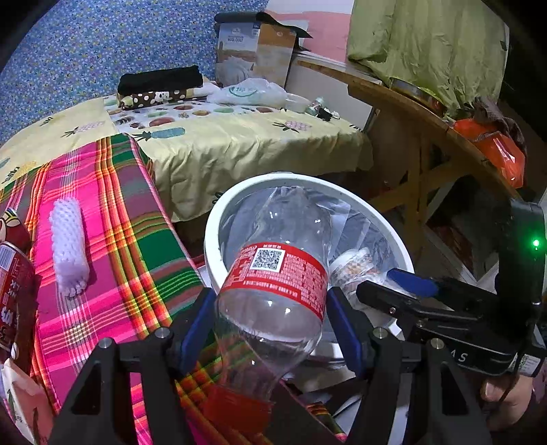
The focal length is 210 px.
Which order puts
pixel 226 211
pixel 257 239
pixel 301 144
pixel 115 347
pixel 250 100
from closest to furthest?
pixel 115 347 → pixel 257 239 → pixel 226 211 → pixel 301 144 → pixel 250 100

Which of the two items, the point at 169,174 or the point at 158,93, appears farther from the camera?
the point at 158,93

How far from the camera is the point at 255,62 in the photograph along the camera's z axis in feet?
2.71

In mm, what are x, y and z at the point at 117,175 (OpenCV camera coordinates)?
(-201, -79, 215)

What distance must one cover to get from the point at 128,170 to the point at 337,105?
1.15m

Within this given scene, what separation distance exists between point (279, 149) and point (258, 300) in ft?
1.98

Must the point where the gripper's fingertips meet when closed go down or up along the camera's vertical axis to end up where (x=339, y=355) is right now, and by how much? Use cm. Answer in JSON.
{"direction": "down", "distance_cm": 5.1}

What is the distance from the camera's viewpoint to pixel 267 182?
0.27m

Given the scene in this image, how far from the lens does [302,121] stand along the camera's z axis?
81.5 centimetres

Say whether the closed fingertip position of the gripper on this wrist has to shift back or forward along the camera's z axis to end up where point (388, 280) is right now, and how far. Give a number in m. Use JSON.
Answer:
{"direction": "forward", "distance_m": 0.051}

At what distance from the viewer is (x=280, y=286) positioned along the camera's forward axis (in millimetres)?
92

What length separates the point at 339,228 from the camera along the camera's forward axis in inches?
12.26

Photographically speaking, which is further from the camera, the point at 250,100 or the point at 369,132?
the point at 369,132

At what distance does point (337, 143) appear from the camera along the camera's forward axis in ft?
2.52

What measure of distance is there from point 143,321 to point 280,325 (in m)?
0.10

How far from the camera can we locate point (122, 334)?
108 mm

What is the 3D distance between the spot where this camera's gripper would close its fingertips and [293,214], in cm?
5.1

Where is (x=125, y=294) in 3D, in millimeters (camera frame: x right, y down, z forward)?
(-110, 44, 128)

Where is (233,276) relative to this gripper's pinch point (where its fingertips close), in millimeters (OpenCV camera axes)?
(-18, -15, -28)

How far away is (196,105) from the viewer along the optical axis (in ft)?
2.41

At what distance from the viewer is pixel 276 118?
2.506ft

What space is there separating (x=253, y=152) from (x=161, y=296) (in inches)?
20.29

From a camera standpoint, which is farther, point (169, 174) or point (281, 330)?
point (169, 174)

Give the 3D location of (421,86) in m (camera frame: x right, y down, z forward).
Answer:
(0.728, -0.720, 0.618)

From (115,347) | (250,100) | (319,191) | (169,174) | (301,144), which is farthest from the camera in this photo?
(250,100)

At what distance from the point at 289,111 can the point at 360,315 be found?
1044 mm

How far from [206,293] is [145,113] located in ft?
2.75
